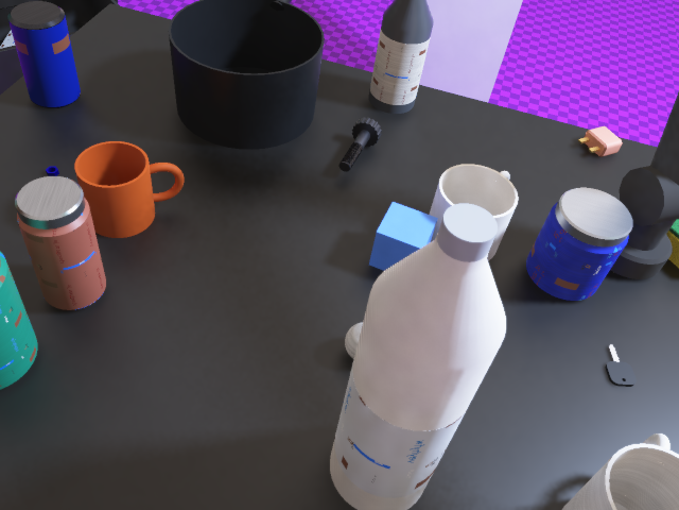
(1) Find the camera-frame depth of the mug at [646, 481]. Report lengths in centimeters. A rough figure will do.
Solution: 55
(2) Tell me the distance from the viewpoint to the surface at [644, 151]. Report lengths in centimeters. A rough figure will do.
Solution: 96
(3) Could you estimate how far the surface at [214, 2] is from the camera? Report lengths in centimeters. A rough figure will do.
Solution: 89
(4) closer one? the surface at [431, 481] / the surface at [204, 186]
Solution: surface at [431, 481]
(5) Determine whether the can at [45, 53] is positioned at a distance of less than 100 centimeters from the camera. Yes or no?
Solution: Yes.
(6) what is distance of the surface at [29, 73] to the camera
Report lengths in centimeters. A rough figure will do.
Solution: 83
